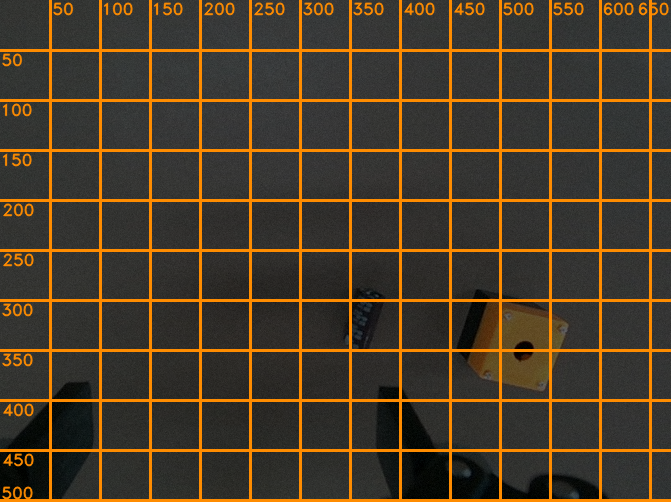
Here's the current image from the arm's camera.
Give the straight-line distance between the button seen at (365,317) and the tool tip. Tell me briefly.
Around 379 mm, I'd say.
